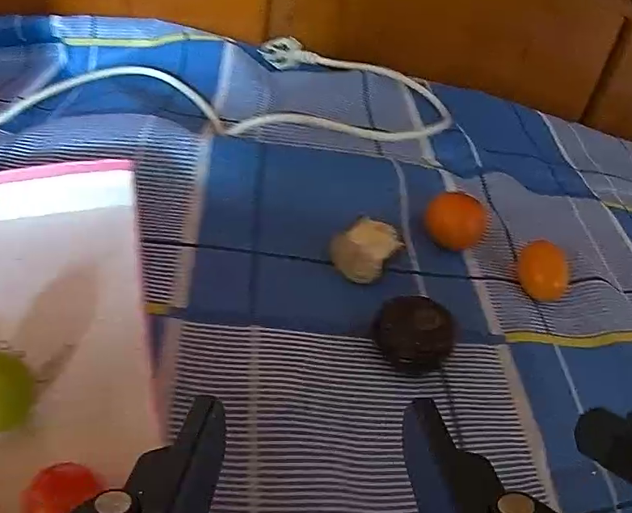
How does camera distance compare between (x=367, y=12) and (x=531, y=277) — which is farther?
(x=367, y=12)

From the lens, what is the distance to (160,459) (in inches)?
3.48

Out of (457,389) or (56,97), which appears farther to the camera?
(56,97)

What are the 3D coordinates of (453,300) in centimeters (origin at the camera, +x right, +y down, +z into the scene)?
(8.0, 2.5, 28.0)

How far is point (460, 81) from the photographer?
0.503m

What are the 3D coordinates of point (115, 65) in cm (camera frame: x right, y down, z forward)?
(-18.4, -17.7, 40.7)

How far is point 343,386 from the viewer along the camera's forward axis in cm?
22.3

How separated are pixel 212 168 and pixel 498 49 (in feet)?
1.169

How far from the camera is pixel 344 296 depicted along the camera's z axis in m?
0.264

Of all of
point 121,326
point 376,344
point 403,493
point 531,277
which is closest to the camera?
point 403,493

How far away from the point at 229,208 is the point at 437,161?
0.584 ft

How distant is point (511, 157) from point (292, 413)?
1.045 ft

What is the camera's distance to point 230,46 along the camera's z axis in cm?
42.1

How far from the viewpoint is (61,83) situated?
349 mm

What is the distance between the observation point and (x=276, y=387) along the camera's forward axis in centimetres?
21.5

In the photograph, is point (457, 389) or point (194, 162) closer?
point (457, 389)

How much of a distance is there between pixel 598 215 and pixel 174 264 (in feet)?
1.138

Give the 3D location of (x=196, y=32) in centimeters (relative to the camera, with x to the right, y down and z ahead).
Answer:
(-11.1, -21.2, 42.5)

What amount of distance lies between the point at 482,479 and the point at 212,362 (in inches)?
6.12

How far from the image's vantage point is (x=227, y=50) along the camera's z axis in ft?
1.369

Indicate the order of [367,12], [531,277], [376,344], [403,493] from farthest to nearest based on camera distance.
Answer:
[367,12] → [531,277] → [376,344] → [403,493]

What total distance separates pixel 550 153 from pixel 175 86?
13.92 inches

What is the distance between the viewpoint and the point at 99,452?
171mm
